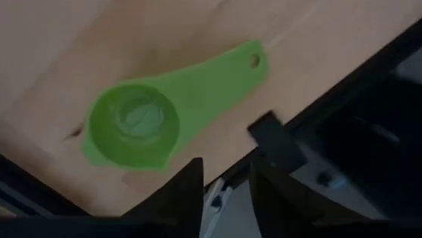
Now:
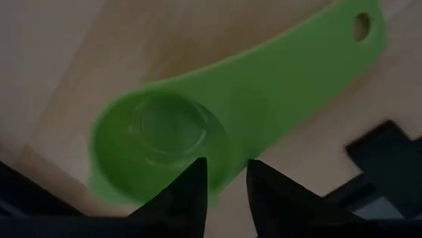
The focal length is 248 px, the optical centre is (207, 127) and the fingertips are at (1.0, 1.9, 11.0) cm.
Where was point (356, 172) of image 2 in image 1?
[254, 145]
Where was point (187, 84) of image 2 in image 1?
[159, 83]
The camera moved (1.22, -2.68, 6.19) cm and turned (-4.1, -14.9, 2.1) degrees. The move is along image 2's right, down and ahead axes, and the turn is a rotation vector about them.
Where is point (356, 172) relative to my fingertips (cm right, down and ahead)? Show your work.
Match in image 1: (254, 145)
Lens distortion: small
Corrected for the turn = (254, 145) rotated by (4.1, 14.9, -2.1) degrees = (326, 125)
Parallax in y = 125 − 172 = -47 px
Pixels from centre = 125 − 127 = -2 px
Depth = (focal length × move down − pixels from centre × move ahead) ÷ parallax = (248 × (-2.68) − (-2) × 6.19) ÷ (-47) = (-664.64 − (-12.38)) ÷ (-47) = -652.26 ÷ (-47) = 13.9 cm
Right of the camera ≈ 8.5 cm
Down from the camera ≈ 2.5 cm
Offset = (right, down, depth) − fingertips = (8.5, 2.5, 13.9) − (1.0, 1.9, 11.0) = (7.5, 0.6, 2.9) cm
Between the fingers? no
